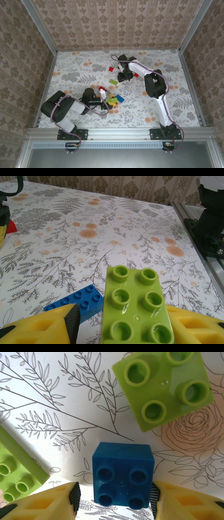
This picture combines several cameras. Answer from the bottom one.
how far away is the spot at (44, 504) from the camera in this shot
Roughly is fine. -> Roughly 7 centimeters from the viewpoint.
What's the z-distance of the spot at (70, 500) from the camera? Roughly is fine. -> That's 8 centimeters.
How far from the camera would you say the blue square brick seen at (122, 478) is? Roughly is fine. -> Close to 7 centimeters.
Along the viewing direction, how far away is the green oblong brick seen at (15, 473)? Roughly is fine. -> Around 9 centimeters.
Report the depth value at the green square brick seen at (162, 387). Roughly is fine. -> Looks like 5 centimeters.
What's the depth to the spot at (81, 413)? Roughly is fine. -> The spot at (81, 413) sits about 8 centimeters away.
